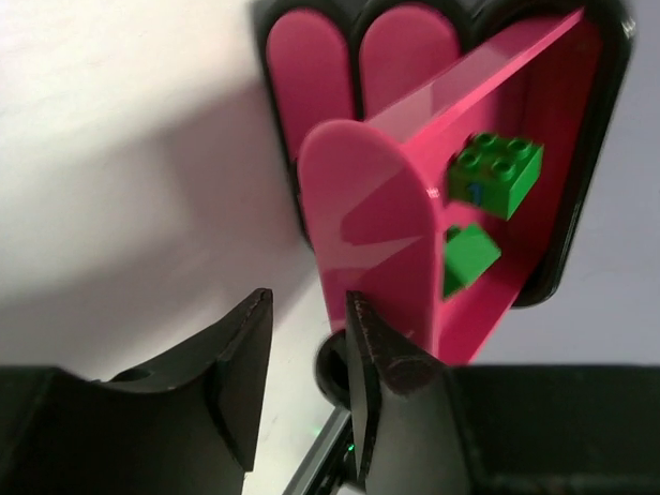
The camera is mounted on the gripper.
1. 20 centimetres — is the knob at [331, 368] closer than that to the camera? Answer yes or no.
Yes.
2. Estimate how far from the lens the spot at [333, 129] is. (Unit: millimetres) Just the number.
112
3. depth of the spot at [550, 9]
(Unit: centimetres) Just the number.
17
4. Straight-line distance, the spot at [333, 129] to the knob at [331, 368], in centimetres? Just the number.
9
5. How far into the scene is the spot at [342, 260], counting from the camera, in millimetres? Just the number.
139
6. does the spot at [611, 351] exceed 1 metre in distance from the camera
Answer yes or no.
No.
